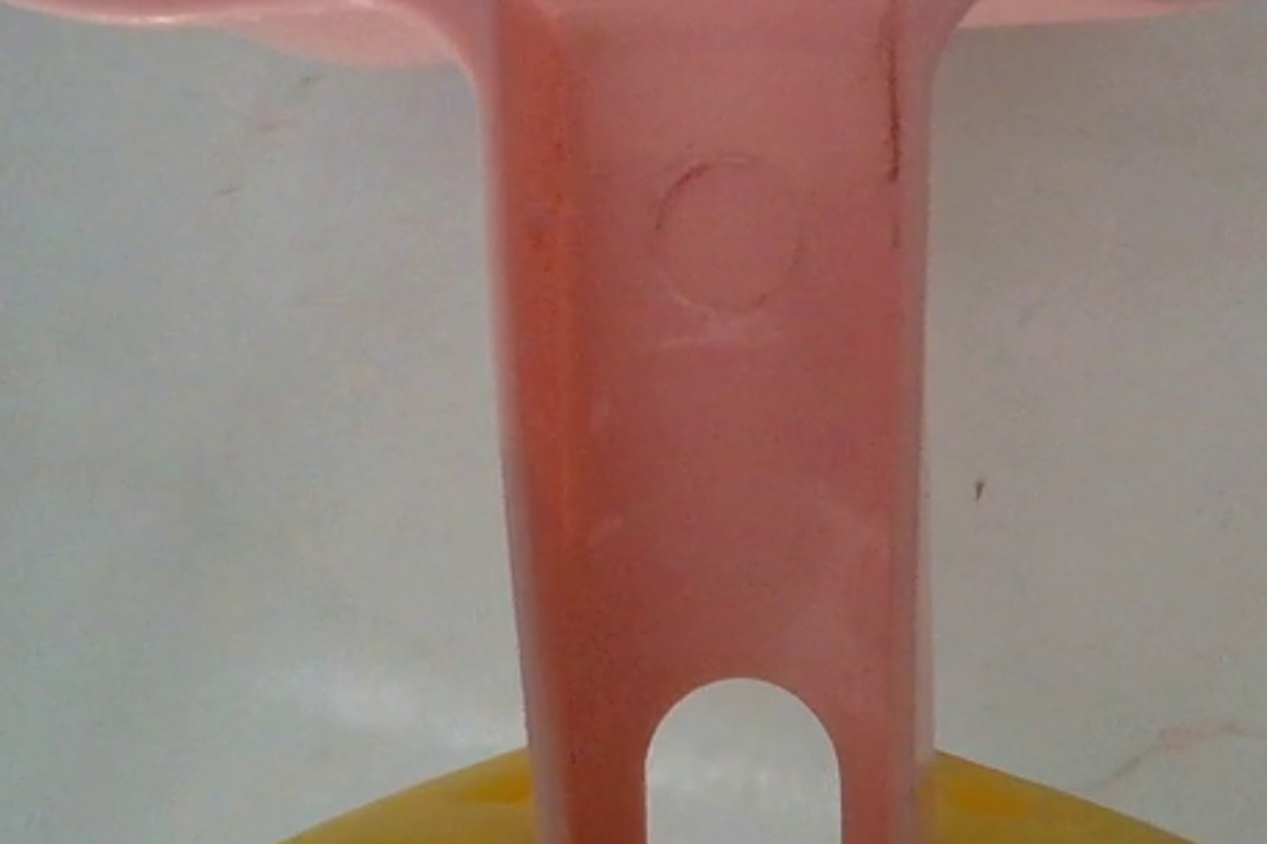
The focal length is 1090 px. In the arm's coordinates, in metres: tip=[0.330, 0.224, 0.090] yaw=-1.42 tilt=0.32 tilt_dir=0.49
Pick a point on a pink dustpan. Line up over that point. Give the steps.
Pink dustpan: at (706, 397)
Going straight down, the gripper lands at: (802, 549)
Gap right in the image ≈ -0.001 m
Gap up in the image ≈ 0.038 m
Image right, in the arm's axes = (cos(yaw), sin(yaw)) = (cos(-1.42), sin(-1.42)) = (0.150, -0.989)
Image up, in the arm's axes = (-sin(yaw), cos(yaw)) = (0.989, 0.150)
Move = gap right * image right + gap up * image up = -0.001 * (0.150, -0.989) + 0.038 * (0.989, 0.150) = (0.037, 0.007) m
New position = tip + move = (0.330, 0.224) + (0.037, 0.007) = (0.367, 0.231) m
Distance to move = sqrt(0.037^2 + 0.007^2) = 0.038 m
Lined up to begin with (within 0.02 m)? 0.038 >= 0.02, so no
